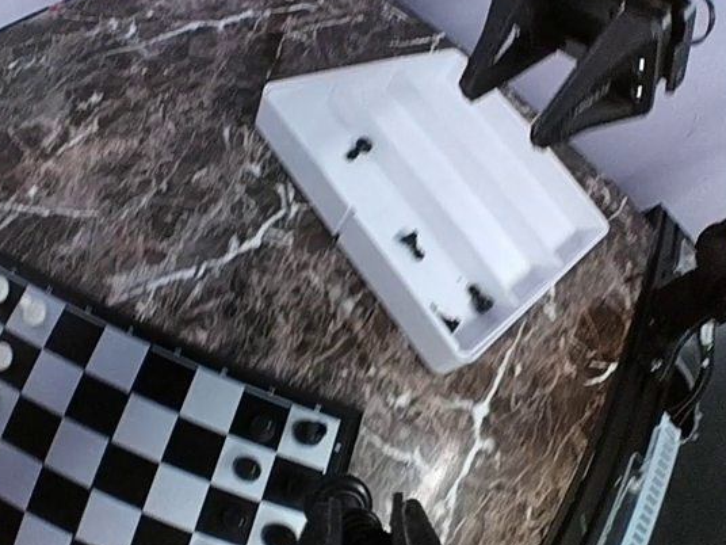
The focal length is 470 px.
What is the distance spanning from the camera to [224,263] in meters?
0.325

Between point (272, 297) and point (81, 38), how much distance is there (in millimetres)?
338

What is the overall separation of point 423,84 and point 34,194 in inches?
15.70

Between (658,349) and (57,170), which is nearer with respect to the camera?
(57,170)

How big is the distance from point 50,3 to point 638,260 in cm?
78.3

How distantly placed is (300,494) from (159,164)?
26.6cm

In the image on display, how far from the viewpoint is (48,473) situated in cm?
20.6

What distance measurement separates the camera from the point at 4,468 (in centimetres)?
19.5

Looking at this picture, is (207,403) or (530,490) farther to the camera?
(530,490)

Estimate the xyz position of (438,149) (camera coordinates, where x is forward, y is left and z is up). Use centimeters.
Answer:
(45.8, -7.6, 12.4)

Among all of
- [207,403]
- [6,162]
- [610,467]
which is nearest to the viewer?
[207,403]

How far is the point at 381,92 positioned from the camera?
18.21 inches

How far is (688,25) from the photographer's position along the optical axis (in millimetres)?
159

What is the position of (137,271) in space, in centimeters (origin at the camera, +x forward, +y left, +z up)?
(29.7, 15.6, 0.1)

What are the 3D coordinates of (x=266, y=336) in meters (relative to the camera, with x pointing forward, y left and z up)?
(0.312, 0.066, -0.044)

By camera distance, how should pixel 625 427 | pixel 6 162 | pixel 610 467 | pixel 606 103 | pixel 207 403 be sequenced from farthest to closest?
pixel 625 427 > pixel 610 467 > pixel 6 162 > pixel 207 403 > pixel 606 103

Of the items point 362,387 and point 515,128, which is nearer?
point 362,387

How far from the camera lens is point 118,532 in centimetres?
20.8

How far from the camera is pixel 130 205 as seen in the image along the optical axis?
31.7 cm

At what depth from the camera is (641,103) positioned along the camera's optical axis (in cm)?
20.0

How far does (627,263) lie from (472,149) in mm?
249

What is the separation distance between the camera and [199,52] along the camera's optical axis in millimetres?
412

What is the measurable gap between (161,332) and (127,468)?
0.285 ft
